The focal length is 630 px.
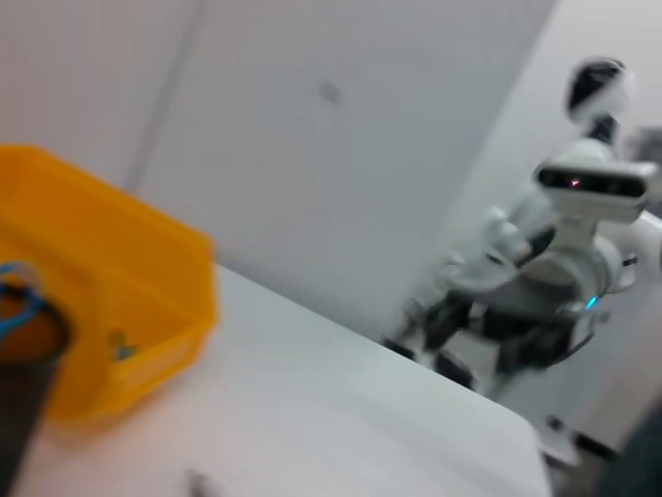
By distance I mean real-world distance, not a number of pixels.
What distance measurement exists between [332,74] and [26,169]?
1.298 ft

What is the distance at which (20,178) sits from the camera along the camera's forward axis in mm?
544

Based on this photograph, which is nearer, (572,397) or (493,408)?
(493,408)

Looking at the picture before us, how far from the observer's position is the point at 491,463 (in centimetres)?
62.0

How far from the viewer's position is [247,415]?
518 millimetres

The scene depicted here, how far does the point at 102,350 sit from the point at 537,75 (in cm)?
235.1

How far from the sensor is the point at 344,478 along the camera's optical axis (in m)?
0.492

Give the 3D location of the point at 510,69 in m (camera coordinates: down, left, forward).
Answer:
(-0.218, -0.224, 0.763)

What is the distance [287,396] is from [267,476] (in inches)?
4.80

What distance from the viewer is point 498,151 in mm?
2469

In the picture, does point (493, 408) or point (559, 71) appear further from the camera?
point (559, 71)

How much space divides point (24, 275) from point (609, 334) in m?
1.858

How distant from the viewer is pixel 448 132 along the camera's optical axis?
0.785 m

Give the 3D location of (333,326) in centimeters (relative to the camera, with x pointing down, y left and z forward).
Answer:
(9.4, -1.2, 77.9)

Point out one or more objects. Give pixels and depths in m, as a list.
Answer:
- trash can (103, 289): 0.376 m

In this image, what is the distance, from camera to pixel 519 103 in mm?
2434

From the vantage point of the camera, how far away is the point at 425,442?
1.974 ft

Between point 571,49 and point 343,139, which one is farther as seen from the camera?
point 571,49
